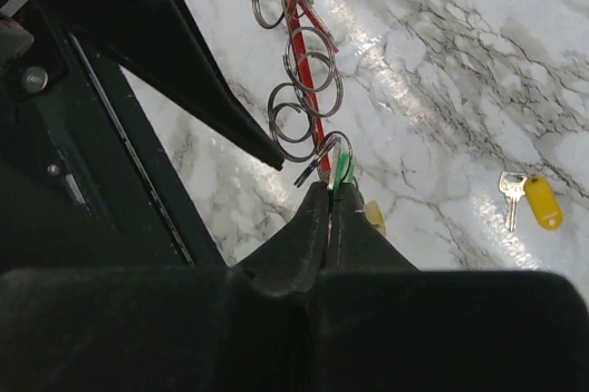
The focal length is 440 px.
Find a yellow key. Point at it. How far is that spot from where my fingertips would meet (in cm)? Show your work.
Where the fingertips would meet: pixel (335, 192), depth ≈ 14.9 cm
Yellow key: pixel (540, 194), depth ≈ 38.2 cm
Forward = object depth - fingertip depth = 38.2 - 14.9 = 23.3 cm
Right of the fingertips ≈ 17.0 cm
Down from the fingertips ≈ 3.2 cm
Straight-line distance = sqrt(forward^2 + right^2 + down^2) = sqrt(23.3^2 + 17.0^2 + 3.2^2) = 29.0 cm
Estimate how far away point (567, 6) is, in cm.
40.4
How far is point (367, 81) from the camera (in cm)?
42.3
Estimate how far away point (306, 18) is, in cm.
43.8
